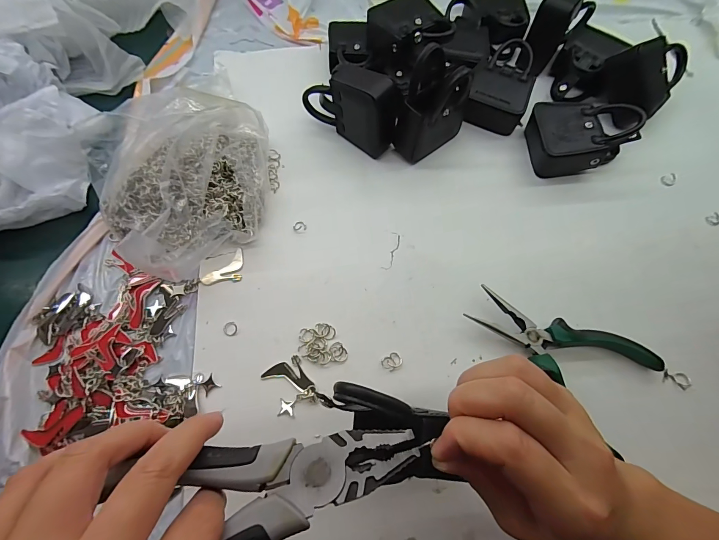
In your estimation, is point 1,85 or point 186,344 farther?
point 1,85

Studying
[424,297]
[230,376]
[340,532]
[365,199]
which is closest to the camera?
[340,532]

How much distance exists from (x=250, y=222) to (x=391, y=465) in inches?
9.73

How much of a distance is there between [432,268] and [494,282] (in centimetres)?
6.0

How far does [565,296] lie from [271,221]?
0.295 meters

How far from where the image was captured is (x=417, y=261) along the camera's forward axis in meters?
0.326

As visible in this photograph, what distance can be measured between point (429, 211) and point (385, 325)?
130 millimetres

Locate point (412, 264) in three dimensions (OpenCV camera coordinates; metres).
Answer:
(0.052, -0.006, 0.325)

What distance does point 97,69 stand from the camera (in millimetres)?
421

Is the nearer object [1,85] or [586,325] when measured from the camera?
[586,325]

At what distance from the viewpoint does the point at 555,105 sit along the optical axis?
0.358m

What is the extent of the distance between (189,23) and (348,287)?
43.5 cm

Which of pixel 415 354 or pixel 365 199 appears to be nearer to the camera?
pixel 415 354

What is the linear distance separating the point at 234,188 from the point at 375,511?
305 millimetres

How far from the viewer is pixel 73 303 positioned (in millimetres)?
307

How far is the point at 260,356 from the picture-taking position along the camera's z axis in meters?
0.290

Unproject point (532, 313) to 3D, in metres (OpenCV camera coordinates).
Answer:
(0.158, 0.039, 0.305)

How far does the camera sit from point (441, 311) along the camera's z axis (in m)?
0.307

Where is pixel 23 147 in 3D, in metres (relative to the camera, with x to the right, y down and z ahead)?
(-0.318, -0.116, 0.316)

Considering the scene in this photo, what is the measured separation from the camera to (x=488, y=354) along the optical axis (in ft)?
0.955

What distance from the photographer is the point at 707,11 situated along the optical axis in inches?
17.98

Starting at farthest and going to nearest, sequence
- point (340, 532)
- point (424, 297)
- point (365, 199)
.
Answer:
1. point (365, 199)
2. point (424, 297)
3. point (340, 532)

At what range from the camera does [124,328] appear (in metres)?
0.297
